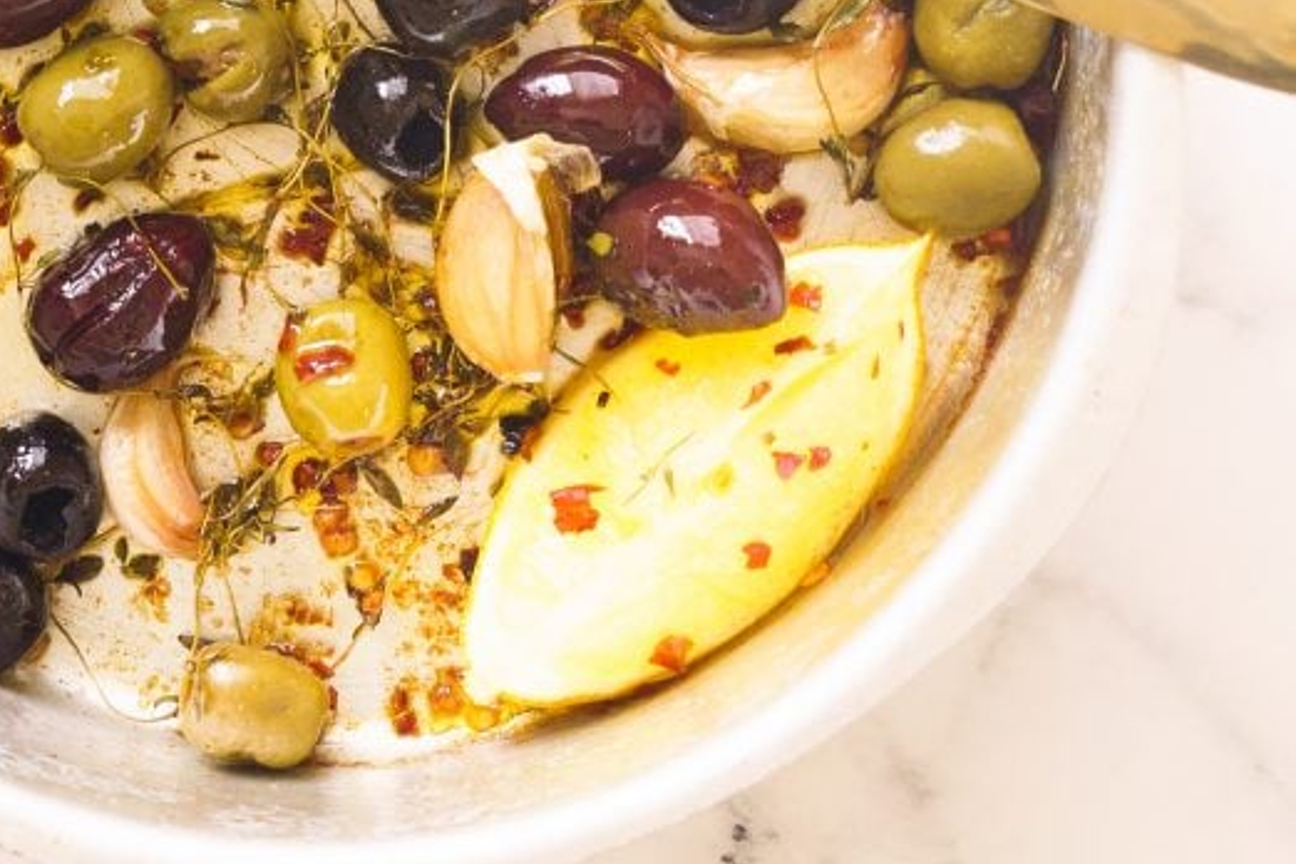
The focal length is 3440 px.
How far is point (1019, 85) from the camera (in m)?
0.454
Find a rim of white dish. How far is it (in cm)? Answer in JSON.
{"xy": [175, 845], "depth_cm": 43.5}
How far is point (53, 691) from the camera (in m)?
0.479
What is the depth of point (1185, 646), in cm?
46.9
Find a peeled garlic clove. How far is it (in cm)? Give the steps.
Location: (793, 83)
Endpoints: (681, 100), (904, 65)
Size in the image = √((904 - 681)² + (100 - 65)²) = 226 px
True size ≈ 3.1 cm
Distance = focal length · true size / size in the image = 3440 · 3.1 / 226 = 47.2 cm
